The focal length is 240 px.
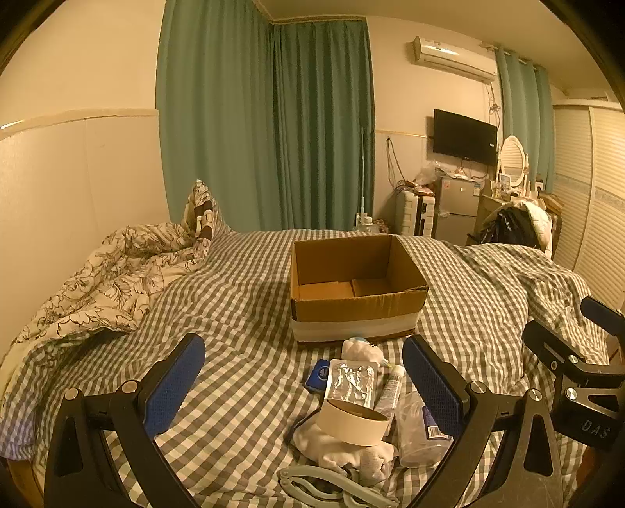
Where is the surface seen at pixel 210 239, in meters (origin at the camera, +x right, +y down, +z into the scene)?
(-0.245, -0.074, 0.601)

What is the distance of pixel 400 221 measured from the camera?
193.2 cm

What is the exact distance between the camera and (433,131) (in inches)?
69.00

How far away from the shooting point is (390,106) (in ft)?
5.786

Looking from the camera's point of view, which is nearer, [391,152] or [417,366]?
[417,366]

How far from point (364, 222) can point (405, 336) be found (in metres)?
1.451

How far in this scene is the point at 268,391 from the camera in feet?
0.946

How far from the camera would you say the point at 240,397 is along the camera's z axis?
250 millimetres

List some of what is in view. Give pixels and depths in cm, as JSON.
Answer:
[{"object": "blue tin", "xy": [317, 374], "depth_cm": 32.9}, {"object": "crumpled floral duvet", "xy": [105, 281], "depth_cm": 45.5}, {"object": "fridge", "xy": [457, 206], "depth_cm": 166.5}, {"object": "foil pouch", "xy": [351, 384], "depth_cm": 29.8}, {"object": "small plush toy", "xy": [361, 347], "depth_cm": 33.7}, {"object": "tape roll", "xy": [351, 423], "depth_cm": 19.6}]

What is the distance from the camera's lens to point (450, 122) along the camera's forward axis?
1.611 metres

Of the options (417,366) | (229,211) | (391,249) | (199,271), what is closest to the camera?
(417,366)

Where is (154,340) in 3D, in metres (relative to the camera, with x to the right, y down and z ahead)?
(-0.279, 0.137, 0.375)

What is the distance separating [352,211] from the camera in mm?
2325

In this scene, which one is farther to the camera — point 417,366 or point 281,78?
point 281,78

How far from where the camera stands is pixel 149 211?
68.3cm

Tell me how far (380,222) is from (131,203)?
1.894m

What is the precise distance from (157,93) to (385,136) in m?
1.941

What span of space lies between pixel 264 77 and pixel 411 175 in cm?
161.7
